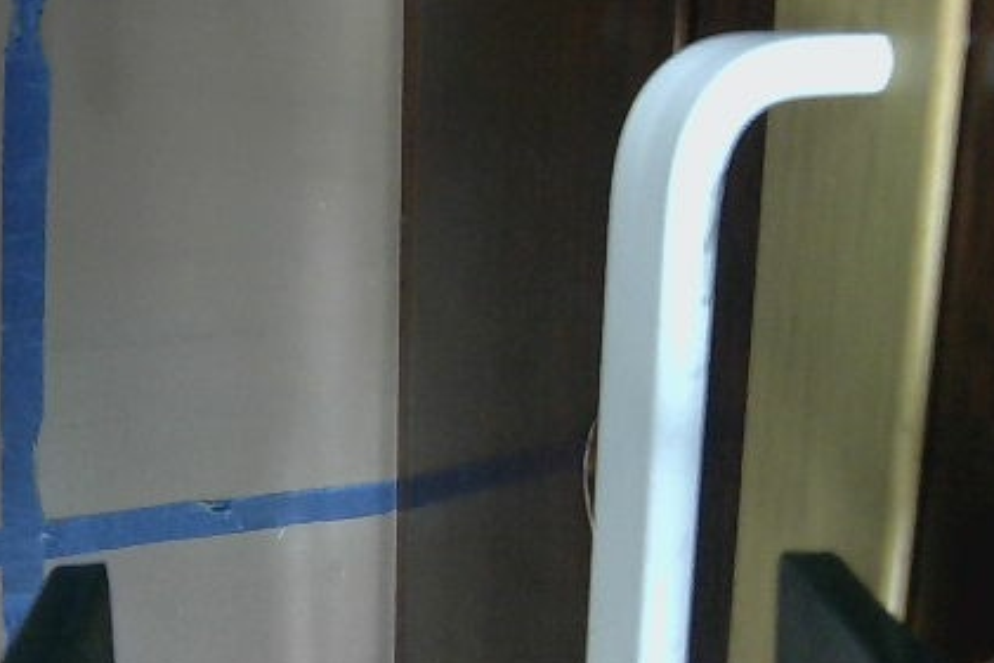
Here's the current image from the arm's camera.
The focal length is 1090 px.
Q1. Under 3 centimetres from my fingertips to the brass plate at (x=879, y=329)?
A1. no

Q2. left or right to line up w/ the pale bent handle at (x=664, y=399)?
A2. right

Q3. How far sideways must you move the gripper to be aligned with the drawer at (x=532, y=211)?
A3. right 2.5 centimetres

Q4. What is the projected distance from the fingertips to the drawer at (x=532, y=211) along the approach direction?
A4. approximately 7.4 centimetres

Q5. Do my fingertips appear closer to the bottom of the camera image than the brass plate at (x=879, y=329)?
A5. yes

